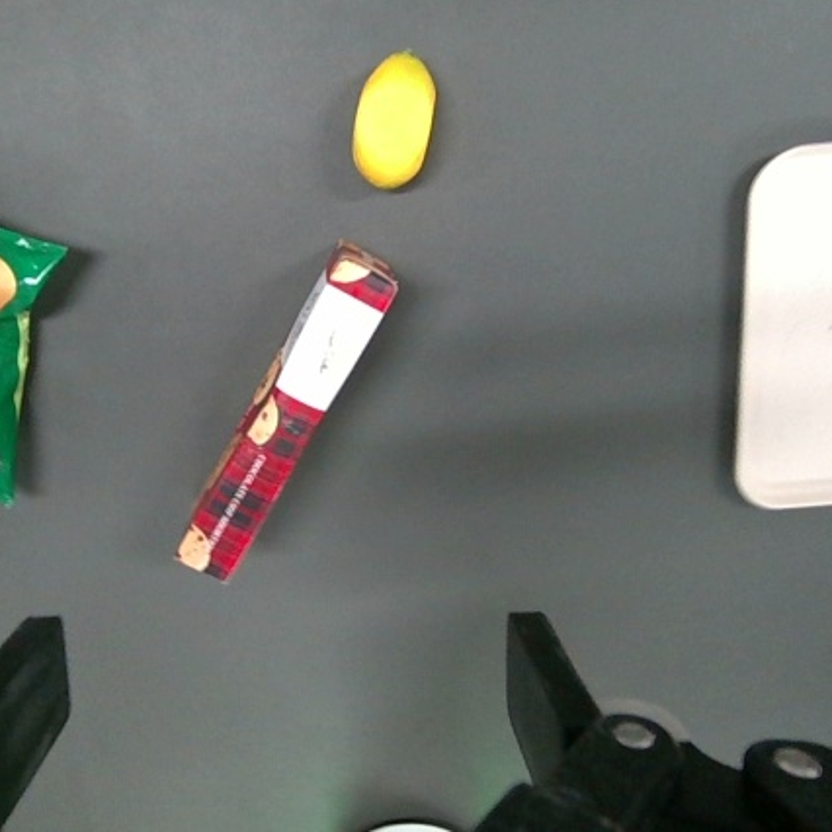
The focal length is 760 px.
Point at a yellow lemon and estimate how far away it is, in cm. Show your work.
Pixel: (395, 118)
Edge pixels: (380, 189), (408, 51)
Apparent size = sqrt((408 - 380)^2 + (189 - 51)^2) = 141 px
True size ≈ 8.6 cm
Depth = focal length * true size / apparent size = 760 * 8.6 / 141 = 46.4 cm
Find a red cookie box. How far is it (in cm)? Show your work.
Pixel: (288, 409)
Edge pixels: (198, 571), (375, 256)
Apparent size = sqrt((375 - 198)^2 + (571 - 256)^2) = 361 px
True size ≈ 25.3 cm
Depth = focal length * true size / apparent size = 760 * 25.3 / 361 = 53.3 cm
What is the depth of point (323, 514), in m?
0.599
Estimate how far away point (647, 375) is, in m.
0.567
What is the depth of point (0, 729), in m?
0.120
